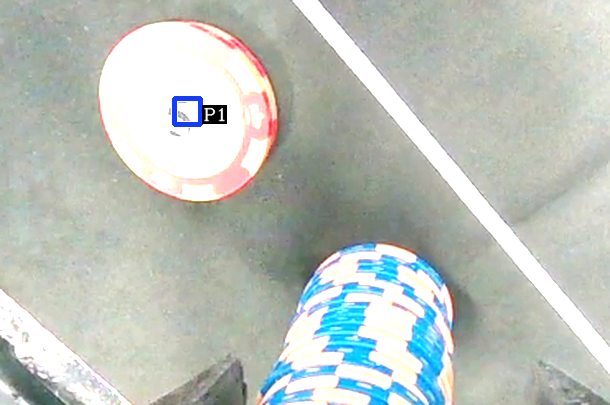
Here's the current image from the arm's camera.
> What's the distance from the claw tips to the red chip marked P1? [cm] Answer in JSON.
{"estimate_cm": 7.4}
